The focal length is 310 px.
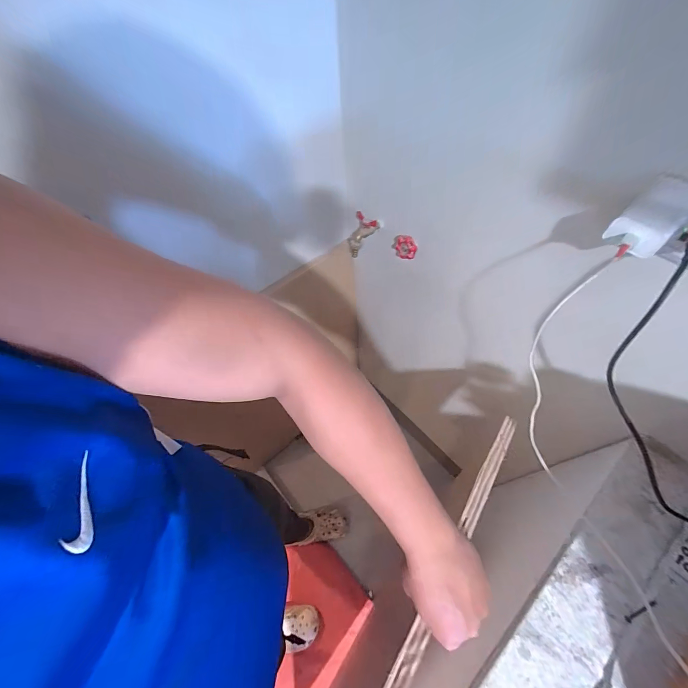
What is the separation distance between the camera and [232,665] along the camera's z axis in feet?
0.816

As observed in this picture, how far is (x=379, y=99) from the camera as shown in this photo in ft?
1.492

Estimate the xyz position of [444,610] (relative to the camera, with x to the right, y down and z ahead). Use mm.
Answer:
(99, 262, 301)

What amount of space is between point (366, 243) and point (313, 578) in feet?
3.955

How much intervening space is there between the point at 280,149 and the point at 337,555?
4.347ft

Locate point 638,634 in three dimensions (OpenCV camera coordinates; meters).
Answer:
(0.366, 0.362, 0.381)

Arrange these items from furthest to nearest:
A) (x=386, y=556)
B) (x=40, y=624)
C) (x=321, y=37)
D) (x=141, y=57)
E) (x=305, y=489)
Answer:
(x=305, y=489) → (x=386, y=556) → (x=141, y=57) → (x=321, y=37) → (x=40, y=624)

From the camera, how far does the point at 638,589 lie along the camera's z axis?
395 millimetres

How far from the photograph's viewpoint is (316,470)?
1.387 metres

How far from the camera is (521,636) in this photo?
1.251ft

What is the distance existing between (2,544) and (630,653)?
62.6 cm

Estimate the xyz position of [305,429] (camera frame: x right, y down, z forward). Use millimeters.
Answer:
(-40, 90, 322)

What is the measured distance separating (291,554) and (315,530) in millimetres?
122

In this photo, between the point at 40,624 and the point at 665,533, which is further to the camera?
the point at 665,533

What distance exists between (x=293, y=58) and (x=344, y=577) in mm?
1434

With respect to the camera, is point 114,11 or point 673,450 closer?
point 114,11

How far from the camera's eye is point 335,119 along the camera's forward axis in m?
0.495

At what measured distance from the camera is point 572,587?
400 millimetres

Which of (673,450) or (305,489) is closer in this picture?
(673,450)

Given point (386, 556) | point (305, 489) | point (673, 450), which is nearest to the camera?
point (673, 450)

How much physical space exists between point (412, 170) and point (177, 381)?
63.4 cm

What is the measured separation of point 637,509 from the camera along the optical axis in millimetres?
438

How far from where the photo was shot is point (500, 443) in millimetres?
493
